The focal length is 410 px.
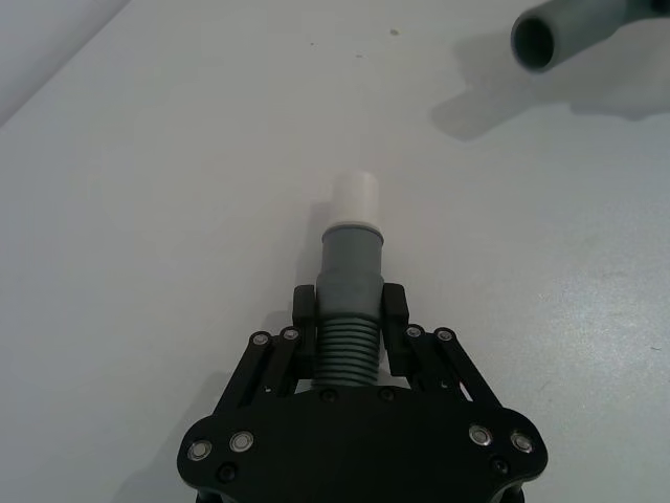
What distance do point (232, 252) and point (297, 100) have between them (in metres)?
0.096

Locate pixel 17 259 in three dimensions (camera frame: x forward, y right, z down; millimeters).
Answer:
(184, -144, 6)

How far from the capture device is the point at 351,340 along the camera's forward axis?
0.487 feet

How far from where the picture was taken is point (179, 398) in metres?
0.159

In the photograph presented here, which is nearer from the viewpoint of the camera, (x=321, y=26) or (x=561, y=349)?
(x=561, y=349)

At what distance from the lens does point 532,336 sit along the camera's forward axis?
0.525 ft

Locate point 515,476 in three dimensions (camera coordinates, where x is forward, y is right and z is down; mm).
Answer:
(90, 40, 51)

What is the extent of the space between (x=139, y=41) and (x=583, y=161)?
0.896 ft

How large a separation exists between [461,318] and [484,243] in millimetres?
40

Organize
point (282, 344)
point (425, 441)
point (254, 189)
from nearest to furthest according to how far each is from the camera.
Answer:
1. point (425, 441)
2. point (282, 344)
3. point (254, 189)

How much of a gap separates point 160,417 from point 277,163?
0.125m

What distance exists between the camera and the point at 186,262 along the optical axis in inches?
7.31

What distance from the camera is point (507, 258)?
7.07 inches

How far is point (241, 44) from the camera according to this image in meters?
0.253

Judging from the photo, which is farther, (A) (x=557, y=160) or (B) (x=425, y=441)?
(A) (x=557, y=160)

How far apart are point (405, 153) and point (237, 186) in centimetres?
8.7

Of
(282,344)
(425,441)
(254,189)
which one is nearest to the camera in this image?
(425,441)

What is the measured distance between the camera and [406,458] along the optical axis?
95 mm

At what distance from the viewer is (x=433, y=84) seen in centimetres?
24.4

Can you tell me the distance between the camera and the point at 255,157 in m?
0.211

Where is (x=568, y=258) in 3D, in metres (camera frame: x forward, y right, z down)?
(0.183, 0.103, 0.006)

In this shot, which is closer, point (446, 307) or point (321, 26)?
point (446, 307)

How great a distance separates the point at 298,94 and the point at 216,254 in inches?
4.10
